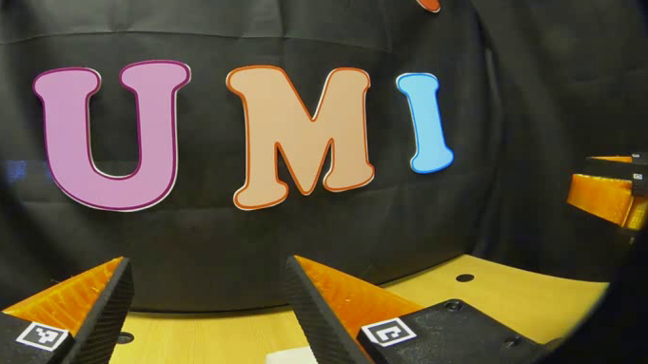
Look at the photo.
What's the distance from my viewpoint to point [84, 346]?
Approximately 57 millimeters.
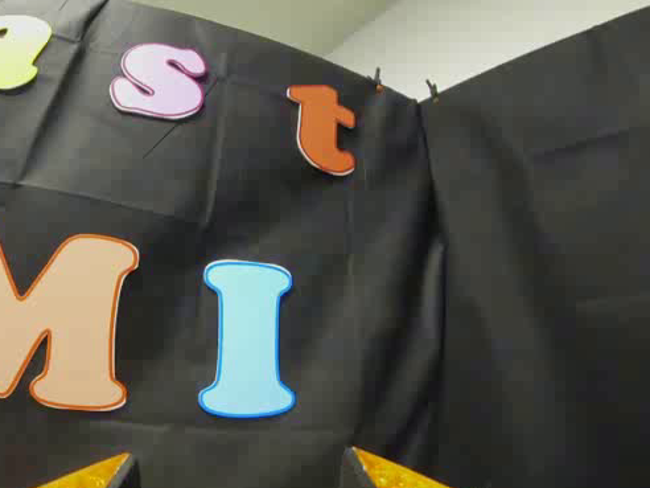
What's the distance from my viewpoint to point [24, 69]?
Approximately 527 millimeters.
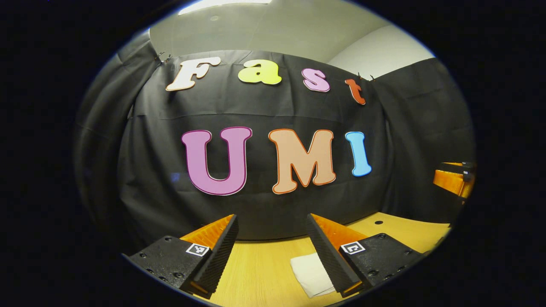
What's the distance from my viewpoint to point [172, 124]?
Approximately 483 millimeters.
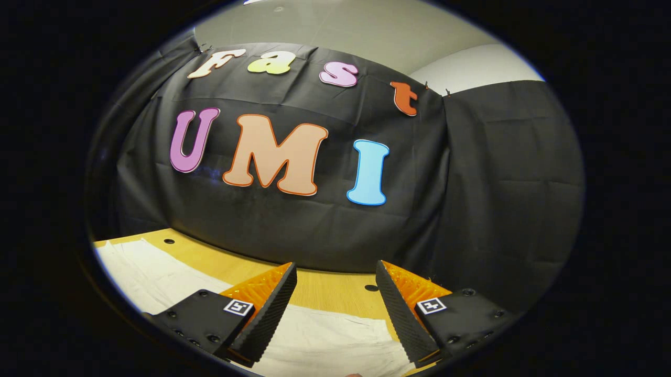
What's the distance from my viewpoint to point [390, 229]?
Approximately 645 millimeters.
